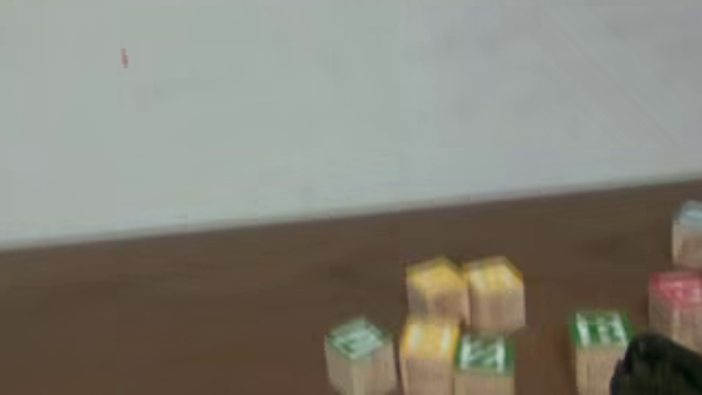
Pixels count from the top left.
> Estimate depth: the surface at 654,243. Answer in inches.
About 22.0 inches.
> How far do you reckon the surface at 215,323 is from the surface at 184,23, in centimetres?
About 25.2 centimetres.
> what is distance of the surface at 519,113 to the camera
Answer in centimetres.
About 62.6 centimetres.
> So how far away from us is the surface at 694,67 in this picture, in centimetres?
About 61.2 centimetres.
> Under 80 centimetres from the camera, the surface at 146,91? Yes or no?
Yes.
